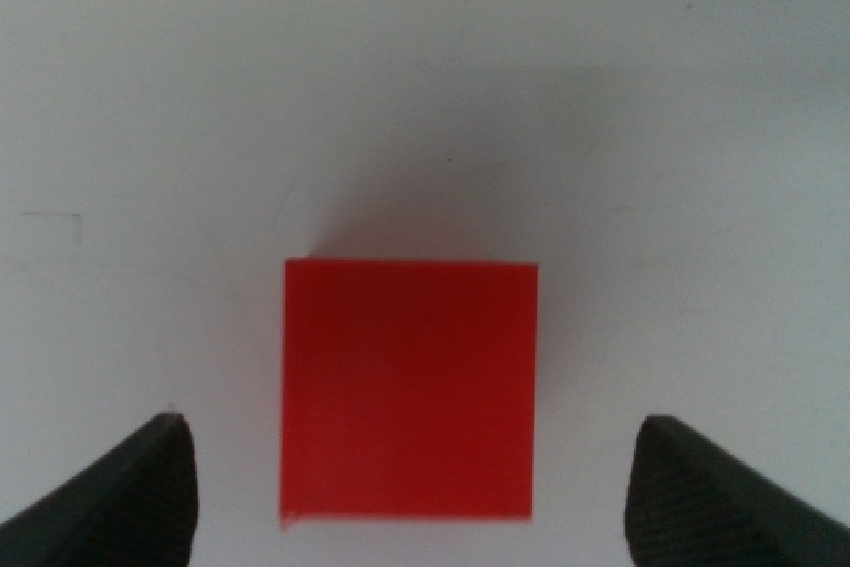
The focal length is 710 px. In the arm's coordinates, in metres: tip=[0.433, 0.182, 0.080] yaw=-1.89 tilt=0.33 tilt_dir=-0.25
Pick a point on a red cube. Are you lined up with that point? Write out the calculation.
Red cube: pixel (410, 391)
Going straight down, the gripper lands at: (407, 434)
Gap right in the picture: about 0.000 m
Gap up in the picture: about 0.009 m
Picture right, in the arm's axes = (cos(yaw), sin(yaw)) = (cos(-1.89), sin(-1.89)) = (-0.314, -0.949)
Picture up, in the arm's axes = (-sin(yaw), cos(yaw)) = (0.949, -0.314)
Move = gap right * picture right + gap up * picture up = 0.000 * (-0.314, -0.949) + 0.009 * (0.949, -0.314) = (0.009, -0.003) m
New position = tip + move = (0.433, 0.182) + (0.009, -0.003) = (0.442, 0.179) m
Distance to move = sqrt(0.009^2 + (-0.003)^2) = 0.009 m
Lined up (within 0.02 m)? 0.009 < 0.02, so yes
